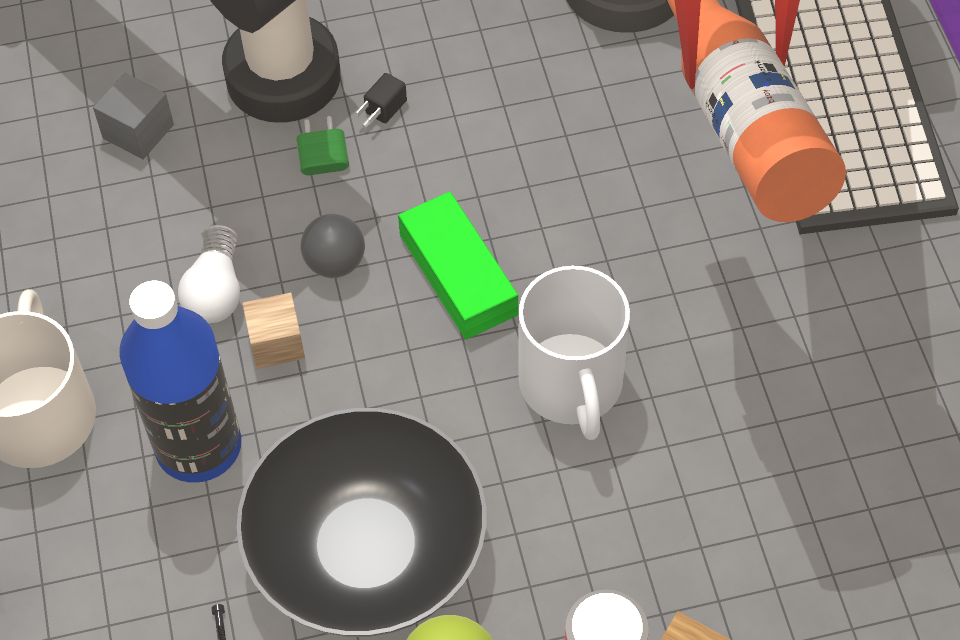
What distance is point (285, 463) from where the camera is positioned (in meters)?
1.347

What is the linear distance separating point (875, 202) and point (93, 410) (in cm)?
64.0

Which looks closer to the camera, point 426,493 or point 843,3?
point 426,493

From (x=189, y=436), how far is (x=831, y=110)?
1.976 feet

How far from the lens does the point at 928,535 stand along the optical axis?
1.341 metres

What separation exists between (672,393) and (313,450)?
10.97 inches

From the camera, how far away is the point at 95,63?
1.584m

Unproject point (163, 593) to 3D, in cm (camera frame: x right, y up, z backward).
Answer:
(-22.9, -19.8, -132.6)

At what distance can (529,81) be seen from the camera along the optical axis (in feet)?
5.137

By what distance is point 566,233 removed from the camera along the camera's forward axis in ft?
4.869

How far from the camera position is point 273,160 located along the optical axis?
1.527 m

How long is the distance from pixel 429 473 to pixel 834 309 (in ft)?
1.151

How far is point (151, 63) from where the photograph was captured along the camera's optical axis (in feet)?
5.193

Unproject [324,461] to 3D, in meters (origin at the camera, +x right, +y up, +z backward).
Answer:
(-0.116, -0.105, -1.361)

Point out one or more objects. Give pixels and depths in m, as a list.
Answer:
- bulb (212, 277): 1.411 m
- bottle (179, 386): 1.250 m

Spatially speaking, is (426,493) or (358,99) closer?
(426,493)

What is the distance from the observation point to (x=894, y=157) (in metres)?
1.497

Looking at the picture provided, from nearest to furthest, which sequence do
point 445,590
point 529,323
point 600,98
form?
point 445,590 < point 529,323 < point 600,98
